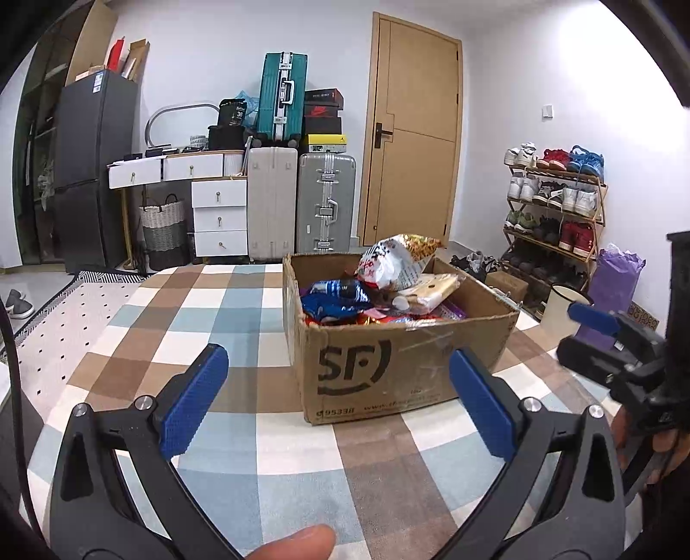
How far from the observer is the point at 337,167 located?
6.111 feet

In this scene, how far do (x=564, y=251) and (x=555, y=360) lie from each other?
1574 mm

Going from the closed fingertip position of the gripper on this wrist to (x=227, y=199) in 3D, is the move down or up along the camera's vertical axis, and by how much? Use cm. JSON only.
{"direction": "up", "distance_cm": 55.8}

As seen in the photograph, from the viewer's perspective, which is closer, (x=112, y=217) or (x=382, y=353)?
(x=382, y=353)

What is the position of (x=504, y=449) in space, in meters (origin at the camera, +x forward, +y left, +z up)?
(0.054, -0.050, -0.054)

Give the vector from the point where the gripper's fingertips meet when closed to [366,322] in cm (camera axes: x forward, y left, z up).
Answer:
(13.2, -2.9, -1.7)

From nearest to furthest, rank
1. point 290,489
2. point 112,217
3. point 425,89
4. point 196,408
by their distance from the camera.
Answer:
point 196,408
point 290,489
point 112,217
point 425,89

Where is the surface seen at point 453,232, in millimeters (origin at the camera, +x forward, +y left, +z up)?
(3289, -1562, 520)

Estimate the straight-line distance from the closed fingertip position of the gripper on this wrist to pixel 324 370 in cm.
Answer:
9.3

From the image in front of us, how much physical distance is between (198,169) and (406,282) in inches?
71.82

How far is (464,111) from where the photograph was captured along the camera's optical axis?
2.69 metres

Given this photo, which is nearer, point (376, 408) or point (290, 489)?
point (290, 489)

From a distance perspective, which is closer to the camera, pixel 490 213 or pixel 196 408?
pixel 196 408

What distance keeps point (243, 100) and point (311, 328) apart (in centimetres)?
198.9

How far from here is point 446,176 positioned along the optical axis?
2.96 m

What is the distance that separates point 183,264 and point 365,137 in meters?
2.18

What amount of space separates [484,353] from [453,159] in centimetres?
332.3

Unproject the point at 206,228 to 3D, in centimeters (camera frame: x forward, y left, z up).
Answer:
(182.2, 99.6, 33.0)

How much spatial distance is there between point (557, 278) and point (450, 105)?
2463 millimetres

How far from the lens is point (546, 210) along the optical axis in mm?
1588

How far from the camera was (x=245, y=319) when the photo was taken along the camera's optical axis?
42.5 cm

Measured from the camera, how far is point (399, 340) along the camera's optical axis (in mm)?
211

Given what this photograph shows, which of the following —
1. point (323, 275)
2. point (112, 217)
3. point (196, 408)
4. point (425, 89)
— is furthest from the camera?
point (425, 89)

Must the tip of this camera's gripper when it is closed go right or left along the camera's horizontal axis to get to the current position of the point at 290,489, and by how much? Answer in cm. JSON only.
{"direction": "left", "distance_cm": 4.0}

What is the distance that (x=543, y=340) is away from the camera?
0.39 meters

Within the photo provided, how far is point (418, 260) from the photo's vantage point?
0.32 meters

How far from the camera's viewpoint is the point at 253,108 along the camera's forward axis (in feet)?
5.42
